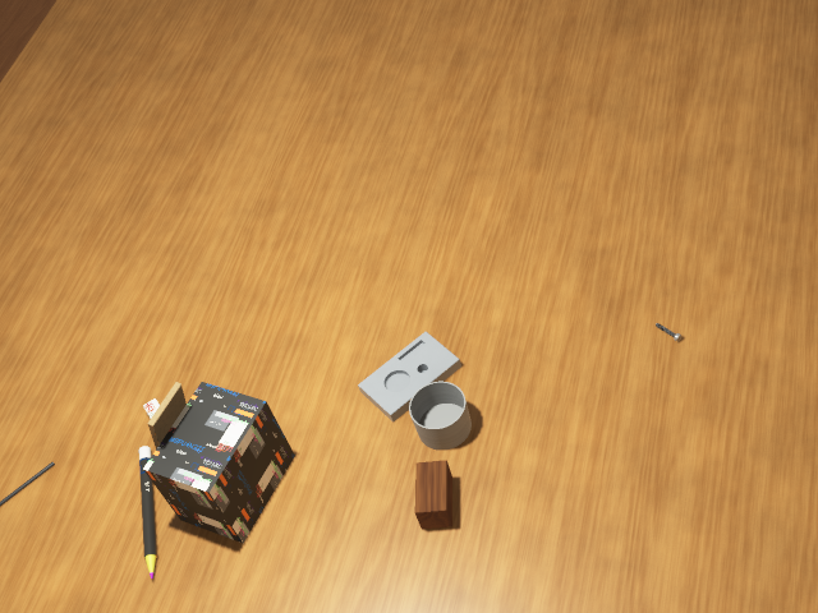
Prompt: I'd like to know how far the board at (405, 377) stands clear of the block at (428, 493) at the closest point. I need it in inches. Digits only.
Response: 3

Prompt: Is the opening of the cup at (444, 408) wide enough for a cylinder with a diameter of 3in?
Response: no

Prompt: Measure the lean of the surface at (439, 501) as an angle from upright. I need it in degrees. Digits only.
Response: 88

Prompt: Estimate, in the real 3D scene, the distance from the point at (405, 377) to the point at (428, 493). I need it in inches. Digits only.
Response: 6

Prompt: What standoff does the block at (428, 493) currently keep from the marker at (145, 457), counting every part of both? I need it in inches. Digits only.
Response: 9

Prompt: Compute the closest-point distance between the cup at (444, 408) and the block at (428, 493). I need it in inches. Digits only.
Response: 1

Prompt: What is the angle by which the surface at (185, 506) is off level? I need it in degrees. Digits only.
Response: 90

